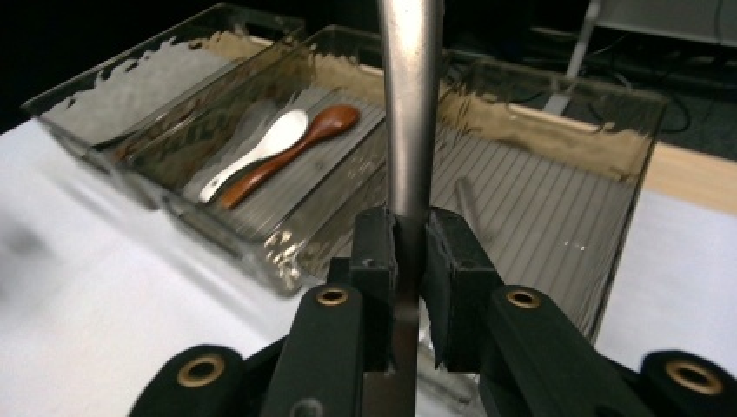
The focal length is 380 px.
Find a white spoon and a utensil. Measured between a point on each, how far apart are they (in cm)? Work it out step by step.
White spoon: pixel (287, 129), depth ≈ 39.3 cm
Utensil: pixel (336, 119), depth ≈ 40.5 cm
Gap in the image plane ≈ 5.1 cm
Depth gap = 40.5 − 39.3 = 1.2 cm
Total distance = √(gap in the image plane² + depth gap²) = √(5.1² + 1.2²) = 5.2 cm
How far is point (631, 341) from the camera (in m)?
0.24
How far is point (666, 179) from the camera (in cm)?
34.7
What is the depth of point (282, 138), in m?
0.39
